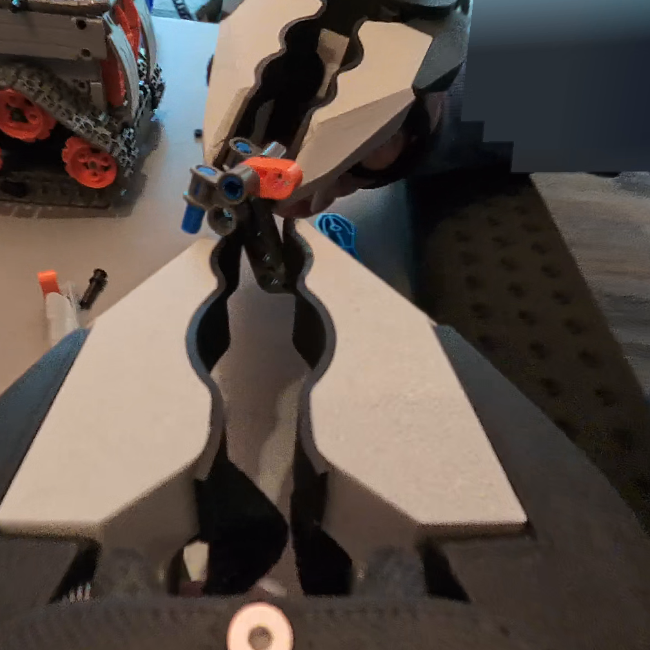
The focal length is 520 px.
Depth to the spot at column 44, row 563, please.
5.8 centimetres
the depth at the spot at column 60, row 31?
26.3 centimetres
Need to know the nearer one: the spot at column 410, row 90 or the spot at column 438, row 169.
the spot at column 410, row 90
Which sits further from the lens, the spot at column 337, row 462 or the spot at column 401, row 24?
the spot at column 401, row 24
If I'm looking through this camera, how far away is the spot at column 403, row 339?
9.5 centimetres
